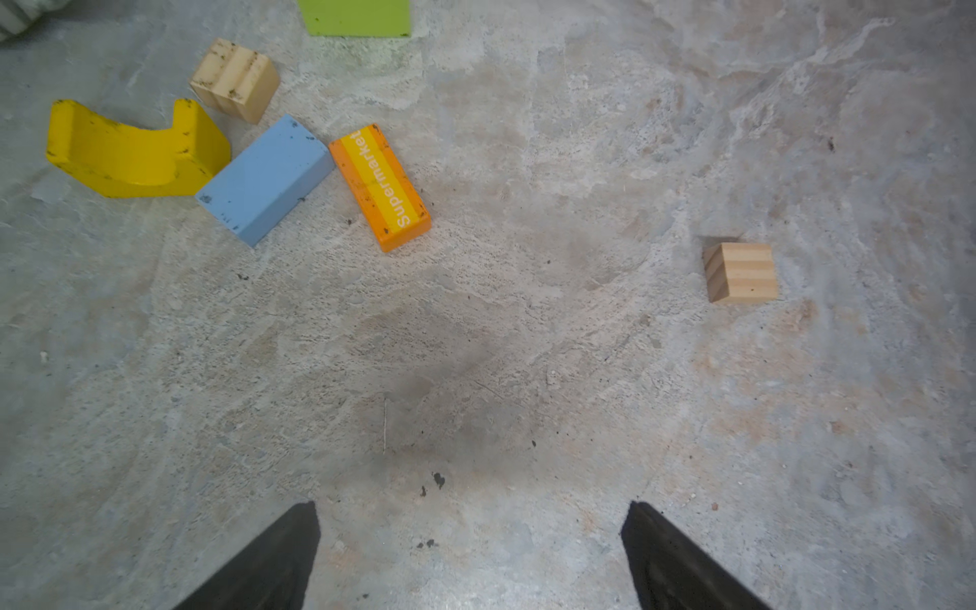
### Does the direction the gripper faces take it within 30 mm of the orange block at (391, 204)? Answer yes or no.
No

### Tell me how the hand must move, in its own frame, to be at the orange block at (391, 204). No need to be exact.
Left: 39 mm, up: 61 mm, forward: 120 mm

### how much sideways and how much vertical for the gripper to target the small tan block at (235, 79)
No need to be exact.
Left: 121 mm, up: 115 mm

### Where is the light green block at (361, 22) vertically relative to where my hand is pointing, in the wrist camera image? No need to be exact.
Up: 146 mm

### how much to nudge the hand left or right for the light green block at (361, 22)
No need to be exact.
Left: 61 mm

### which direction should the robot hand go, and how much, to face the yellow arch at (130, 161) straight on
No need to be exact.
Left: 163 mm, up: 80 mm

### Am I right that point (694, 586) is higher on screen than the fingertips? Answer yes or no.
No

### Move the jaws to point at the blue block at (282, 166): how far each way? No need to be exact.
Left: 92 mm, up: 78 mm

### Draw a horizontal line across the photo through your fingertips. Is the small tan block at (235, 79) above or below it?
Above

